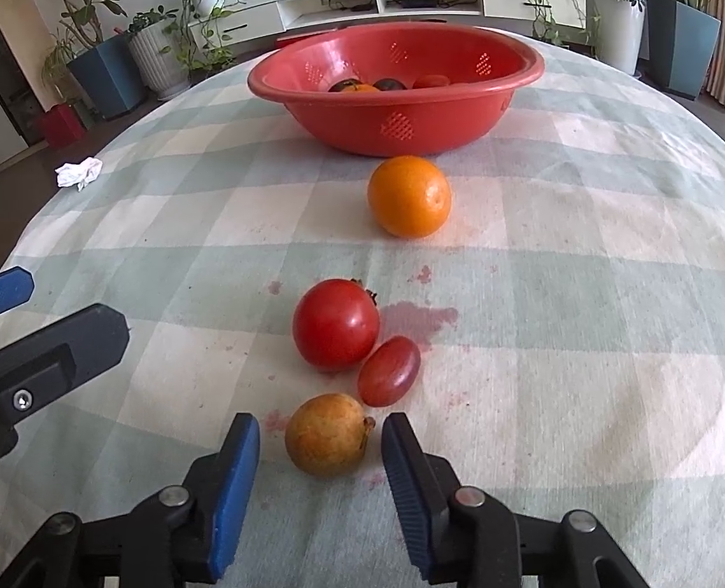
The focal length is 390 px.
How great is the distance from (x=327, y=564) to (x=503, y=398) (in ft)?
0.269

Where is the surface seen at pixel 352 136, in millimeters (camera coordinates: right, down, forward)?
(-4, -90, 209)

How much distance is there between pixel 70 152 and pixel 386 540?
278.2 centimetres

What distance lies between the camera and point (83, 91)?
1956 millimetres

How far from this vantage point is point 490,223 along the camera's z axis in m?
0.186

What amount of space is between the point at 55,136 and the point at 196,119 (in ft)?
8.844

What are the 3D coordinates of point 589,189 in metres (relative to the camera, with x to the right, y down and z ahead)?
(0.133, -0.063, 0.195)

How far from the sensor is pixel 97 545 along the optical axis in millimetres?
52

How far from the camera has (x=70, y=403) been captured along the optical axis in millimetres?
147

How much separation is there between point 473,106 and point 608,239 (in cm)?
9.7

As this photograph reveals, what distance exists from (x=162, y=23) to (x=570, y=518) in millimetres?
2486

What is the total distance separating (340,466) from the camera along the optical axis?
0.110 metres

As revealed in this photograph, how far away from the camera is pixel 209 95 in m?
0.380

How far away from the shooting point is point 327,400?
0.117 meters

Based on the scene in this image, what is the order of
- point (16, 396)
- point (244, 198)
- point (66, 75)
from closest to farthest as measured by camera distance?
point (16, 396), point (244, 198), point (66, 75)

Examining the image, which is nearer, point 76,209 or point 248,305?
point 248,305

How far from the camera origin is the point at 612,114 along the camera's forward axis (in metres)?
0.258

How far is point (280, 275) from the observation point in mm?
181

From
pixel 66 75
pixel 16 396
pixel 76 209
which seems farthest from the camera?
pixel 66 75

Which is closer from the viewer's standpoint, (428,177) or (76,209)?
(428,177)

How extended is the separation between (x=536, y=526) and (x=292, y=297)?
0.134 m

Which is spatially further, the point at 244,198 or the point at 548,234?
the point at 244,198

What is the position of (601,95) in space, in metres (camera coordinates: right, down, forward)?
(0.230, -0.189, 0.282)
